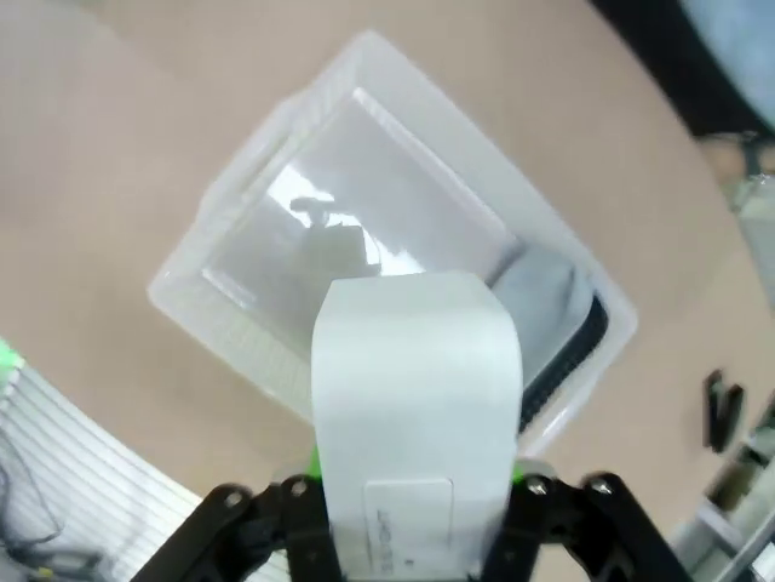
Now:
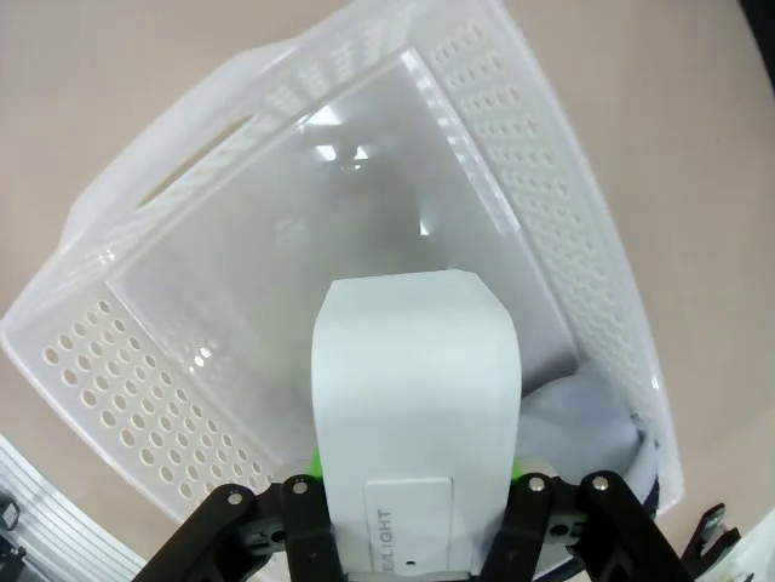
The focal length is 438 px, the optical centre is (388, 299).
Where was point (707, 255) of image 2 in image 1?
[598, 161]
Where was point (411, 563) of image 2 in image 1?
moved
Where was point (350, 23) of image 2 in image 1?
[328, 81]
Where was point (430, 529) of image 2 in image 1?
moved
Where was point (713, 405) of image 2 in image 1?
[659, 274]
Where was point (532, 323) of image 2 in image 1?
[483, 235]
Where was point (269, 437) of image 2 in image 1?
hidden
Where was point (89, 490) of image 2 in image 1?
[193, 465]
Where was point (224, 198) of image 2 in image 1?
[271, 201]
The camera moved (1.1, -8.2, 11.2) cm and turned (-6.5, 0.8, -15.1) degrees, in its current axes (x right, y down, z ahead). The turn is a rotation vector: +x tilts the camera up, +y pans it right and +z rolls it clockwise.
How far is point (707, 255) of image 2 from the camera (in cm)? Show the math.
Same point in image 1: (598, 161)
Lens distortion: too large to triangulate
Depth ≈ 22.8 cm
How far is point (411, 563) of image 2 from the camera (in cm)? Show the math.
Same point in image 1: it moved, so can't triangulate
Depth ≈ 9.9 cm
